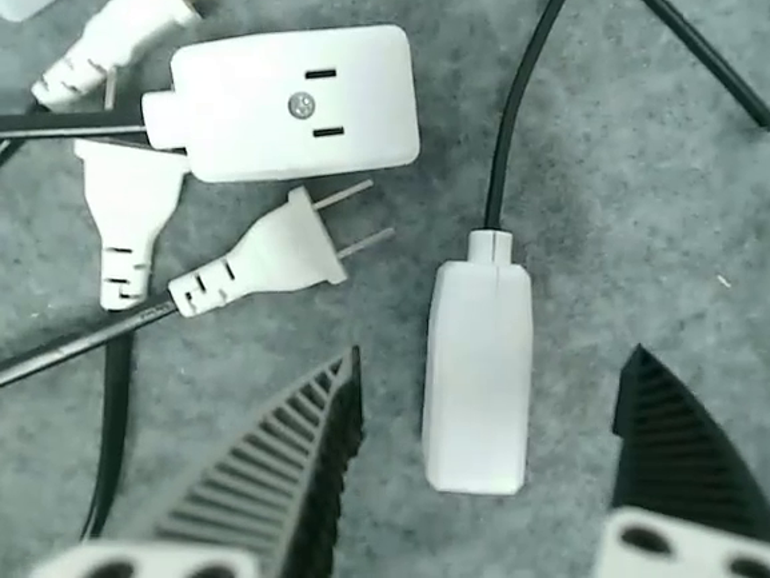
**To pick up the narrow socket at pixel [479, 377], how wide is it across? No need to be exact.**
2 centimetres

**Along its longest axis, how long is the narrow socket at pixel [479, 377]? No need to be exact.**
6 centimetres

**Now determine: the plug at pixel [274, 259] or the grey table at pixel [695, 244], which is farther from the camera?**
the grey table

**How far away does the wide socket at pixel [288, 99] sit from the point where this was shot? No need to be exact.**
13 centimetres

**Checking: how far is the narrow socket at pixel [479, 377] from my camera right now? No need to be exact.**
13 centimetres

